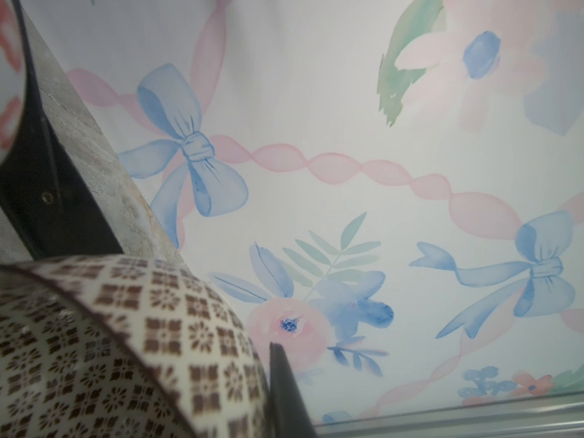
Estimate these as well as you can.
### depth check: the spot at pixel <397, 49> vs the spot at pixel <418, 354>, which is farther
The spot at pixel <418, 354> is further.

### In terms of depth, which comes first from the camera: the spot at pixel <232, 259> or the spot at pixel <192, 125>?
That's the spot at pixel <192, 125>.

### From the camera, how far is the spot at pixel <488, 328> in meters?
Depth: 0.369 metres.

### what's the real distance the spot at pixel <397, 49> to the spot at pixel <192, 125>
Use meters.
Best guess: 0.187 metres.

### How far off is the spot at pixel <290, 344> from whoever took this picture in meters?
I'd estimate 0.365 metres.

### How far apart, point to point, are the spot at pixel <232, 259> and the spot at pixel <290, 344> in meters?
Around 0.162 metres.

